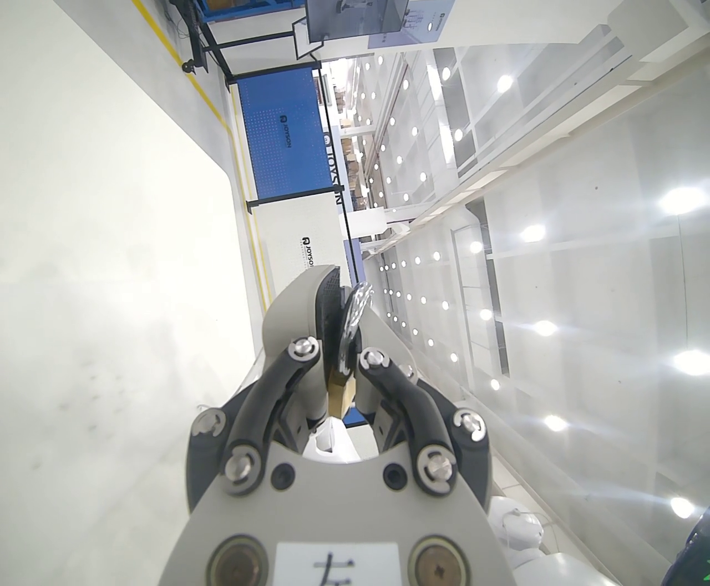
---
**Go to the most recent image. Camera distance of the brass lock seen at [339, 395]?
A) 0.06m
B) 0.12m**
B

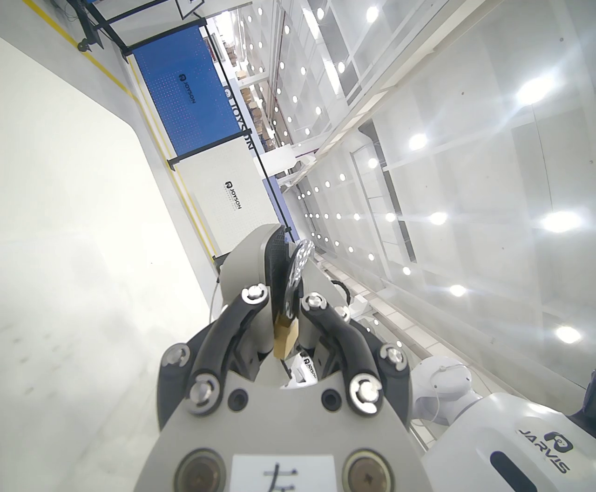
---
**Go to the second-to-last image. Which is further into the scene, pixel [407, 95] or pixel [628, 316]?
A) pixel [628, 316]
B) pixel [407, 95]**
B

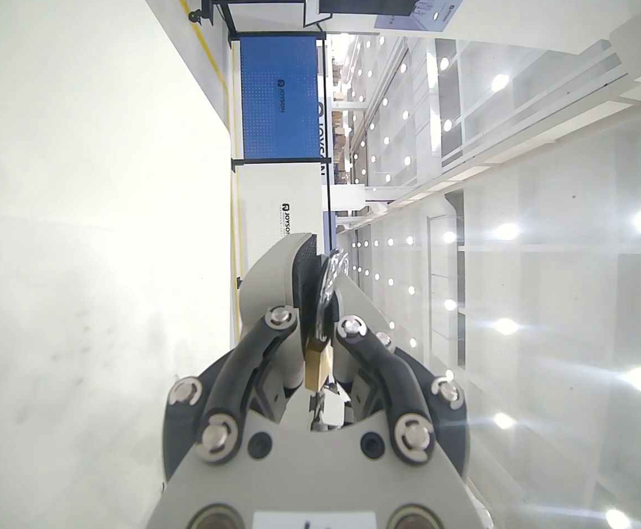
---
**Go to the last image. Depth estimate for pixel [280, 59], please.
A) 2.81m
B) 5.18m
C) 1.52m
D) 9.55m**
A

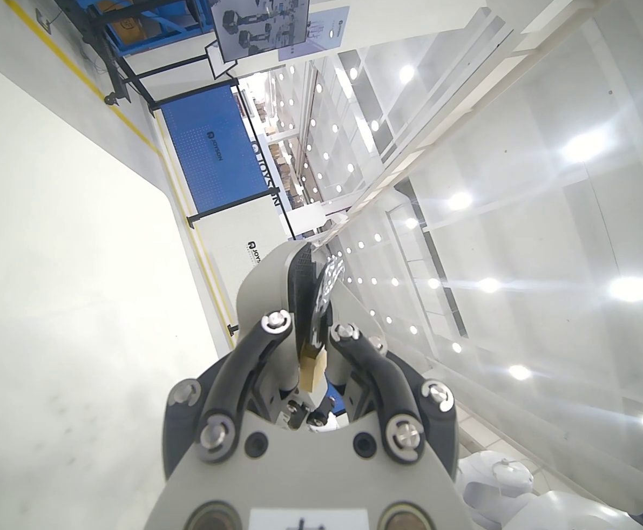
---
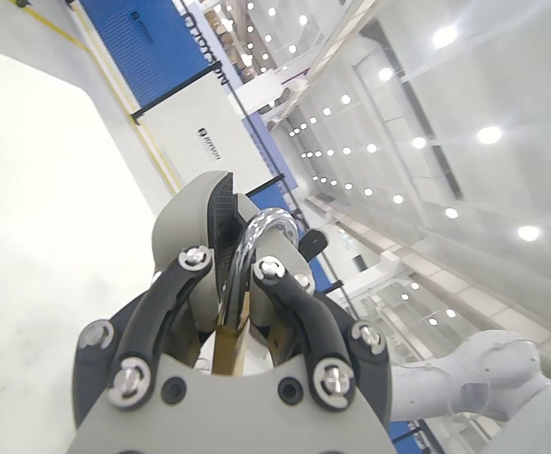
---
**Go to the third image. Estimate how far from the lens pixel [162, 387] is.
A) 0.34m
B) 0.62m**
A

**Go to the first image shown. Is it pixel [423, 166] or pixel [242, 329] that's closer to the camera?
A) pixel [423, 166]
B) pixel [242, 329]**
B

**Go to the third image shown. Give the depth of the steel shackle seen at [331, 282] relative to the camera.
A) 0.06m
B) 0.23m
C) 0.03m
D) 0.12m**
D

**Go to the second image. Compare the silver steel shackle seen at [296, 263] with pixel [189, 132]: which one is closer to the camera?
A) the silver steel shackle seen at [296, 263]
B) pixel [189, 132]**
A

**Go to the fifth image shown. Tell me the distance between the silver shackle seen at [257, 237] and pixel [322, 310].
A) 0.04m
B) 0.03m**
A

